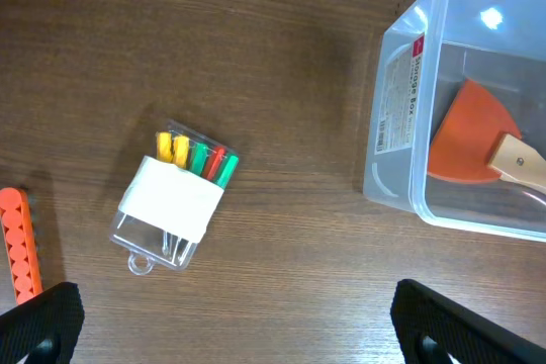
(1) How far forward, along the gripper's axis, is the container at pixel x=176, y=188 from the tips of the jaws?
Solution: Approx. 0.163 meters
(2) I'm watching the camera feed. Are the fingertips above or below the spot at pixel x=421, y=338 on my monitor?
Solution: Above
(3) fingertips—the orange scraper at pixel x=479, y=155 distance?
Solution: Approx. 0.316 meters
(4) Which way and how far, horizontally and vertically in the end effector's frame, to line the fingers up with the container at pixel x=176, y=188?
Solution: 0.050 meters to the left; 0.047 meters down
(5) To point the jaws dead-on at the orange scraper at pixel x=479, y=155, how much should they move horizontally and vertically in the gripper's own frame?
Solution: 0.227 meters to the right; 0.039 meters down
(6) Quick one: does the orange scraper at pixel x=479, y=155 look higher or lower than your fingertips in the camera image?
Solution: Higher
